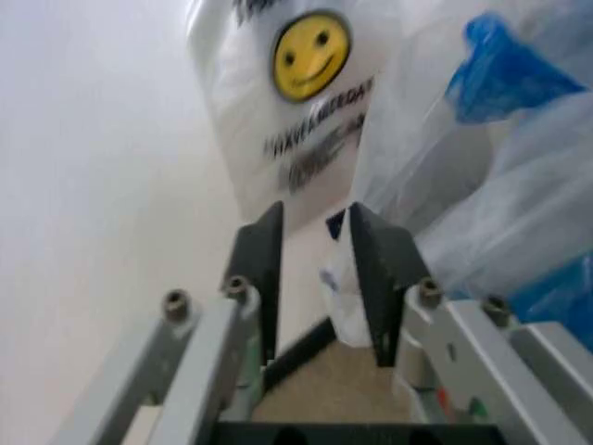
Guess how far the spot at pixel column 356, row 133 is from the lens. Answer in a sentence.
The spot at pixel column 356, row 133 lies at roughly 0.500 meters from the camera.

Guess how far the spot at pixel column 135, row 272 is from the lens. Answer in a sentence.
The spot at pixel column 135, row 272 lies at roughly 0.460 meters from the camera.

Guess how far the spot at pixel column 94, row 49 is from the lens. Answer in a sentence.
The spot at pixel column 94, row 49 lies at roughly 0.360 meters from the camera.

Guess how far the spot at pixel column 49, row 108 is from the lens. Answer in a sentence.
The spot at pixel column 49, row 108 lies at roughly 0.364 meters from the camera.

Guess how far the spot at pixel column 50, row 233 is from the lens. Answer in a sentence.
The spot at pixel column 50, row 233 lies at roughly 0.405 meters from the camera.

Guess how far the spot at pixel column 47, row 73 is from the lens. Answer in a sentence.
The spot at pixel column 47, row 73 lies at roughly 0.353 meters from the camera.

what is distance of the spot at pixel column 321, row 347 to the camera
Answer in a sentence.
The spot at pixel column 321, row 347 has a depth from the camera of 0.615 meters.

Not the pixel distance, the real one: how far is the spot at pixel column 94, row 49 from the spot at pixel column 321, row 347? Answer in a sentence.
The segment joining the spot at pixel column 94, row 49 and the spot at pixel column 321, row 347 has a length of 0.523 meters.

